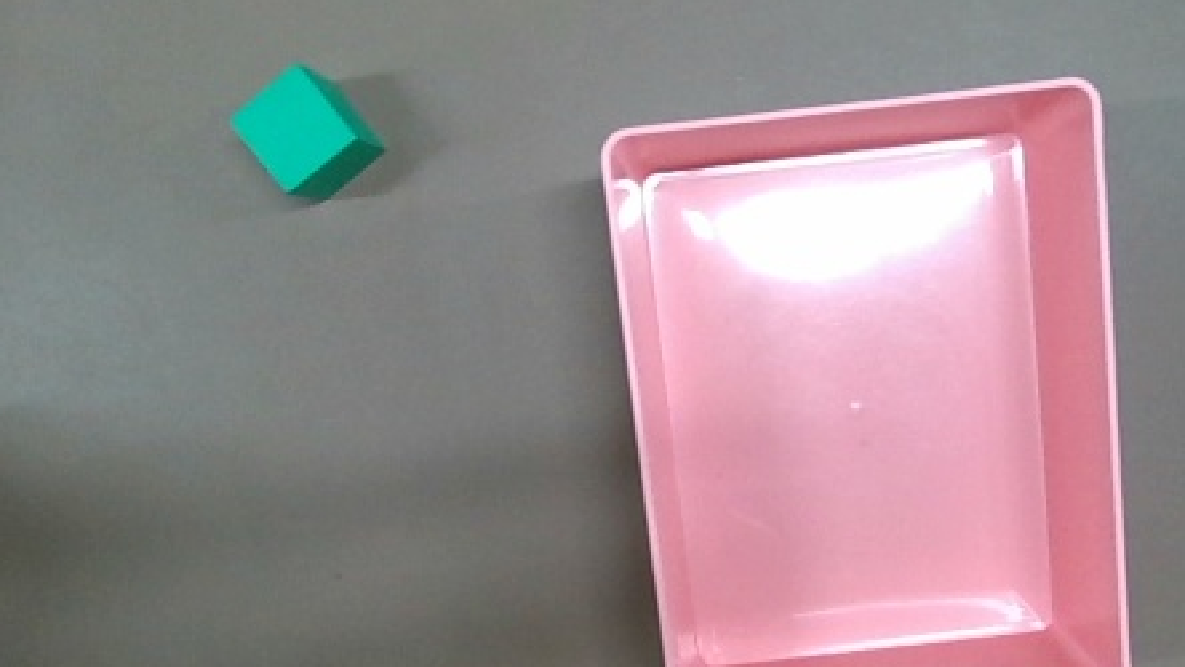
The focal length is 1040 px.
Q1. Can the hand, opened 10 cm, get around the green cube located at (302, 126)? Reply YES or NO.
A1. YES

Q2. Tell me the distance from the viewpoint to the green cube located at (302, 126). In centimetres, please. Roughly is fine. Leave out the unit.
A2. 54

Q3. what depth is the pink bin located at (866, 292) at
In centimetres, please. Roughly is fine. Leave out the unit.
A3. 60

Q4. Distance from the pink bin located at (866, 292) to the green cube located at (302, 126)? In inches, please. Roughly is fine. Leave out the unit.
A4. 13

